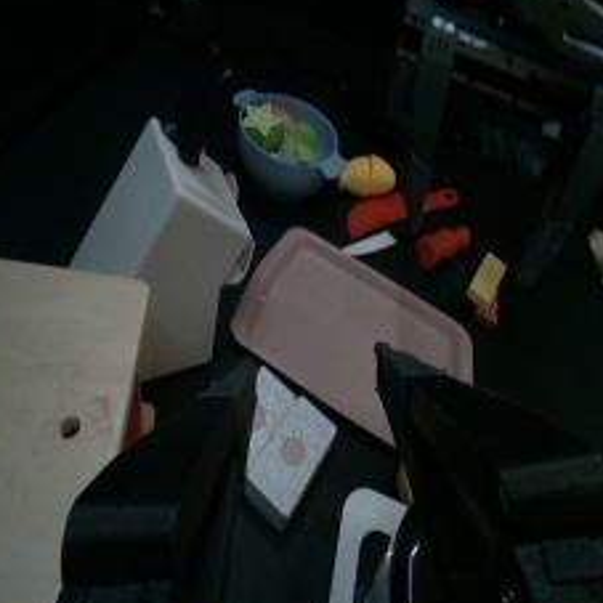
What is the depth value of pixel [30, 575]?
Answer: 14.6 centimeters.
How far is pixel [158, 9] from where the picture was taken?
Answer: 63.1 centimeters.
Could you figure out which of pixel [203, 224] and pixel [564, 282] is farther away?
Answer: Pixel [564, 282].
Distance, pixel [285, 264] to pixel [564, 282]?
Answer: 34.5 centimeters.
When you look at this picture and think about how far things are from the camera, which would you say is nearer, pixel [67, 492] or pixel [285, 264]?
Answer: Pixel [67, 492].
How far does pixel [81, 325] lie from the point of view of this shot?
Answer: 20.0 centimeters.
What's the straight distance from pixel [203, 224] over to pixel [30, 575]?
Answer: 15.4 centimeters.
